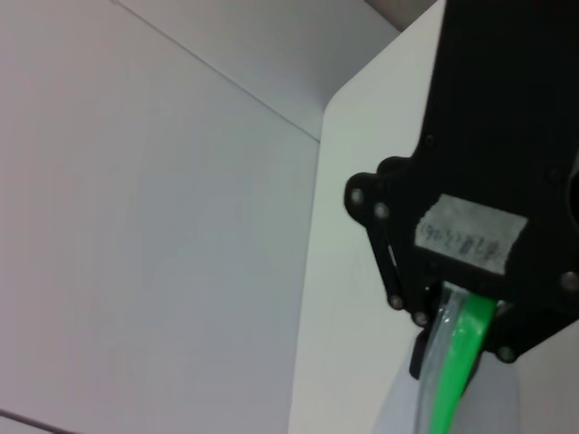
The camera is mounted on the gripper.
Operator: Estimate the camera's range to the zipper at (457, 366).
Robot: 114 millimeters
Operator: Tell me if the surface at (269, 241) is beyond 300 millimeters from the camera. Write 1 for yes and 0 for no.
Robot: 1
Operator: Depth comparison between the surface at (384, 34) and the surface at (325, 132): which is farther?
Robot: The surface at (384, 34)
